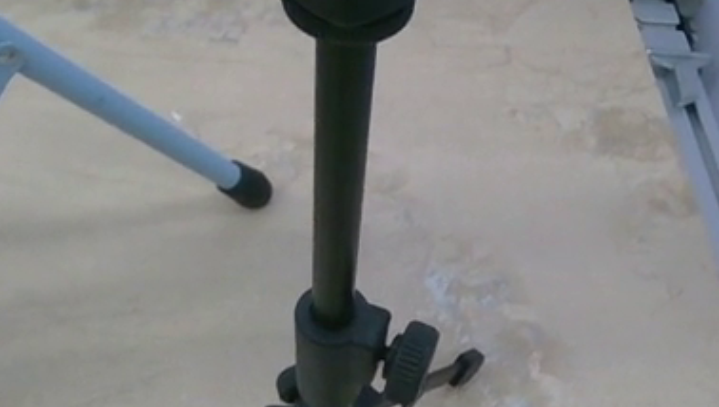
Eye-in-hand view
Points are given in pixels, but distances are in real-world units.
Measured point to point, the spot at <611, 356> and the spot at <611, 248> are 6.6 cm apart.
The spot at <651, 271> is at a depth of 41.7 cm.
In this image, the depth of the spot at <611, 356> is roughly 38.5 cm.
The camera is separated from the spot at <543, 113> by 48.5 cm.
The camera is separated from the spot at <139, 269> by 40.4 cm.
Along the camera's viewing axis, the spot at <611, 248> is 42.5 cm out.
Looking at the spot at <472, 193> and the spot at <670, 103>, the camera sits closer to the spot at <472, 193>.
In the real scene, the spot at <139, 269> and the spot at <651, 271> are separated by 25.6 cm, point to point.
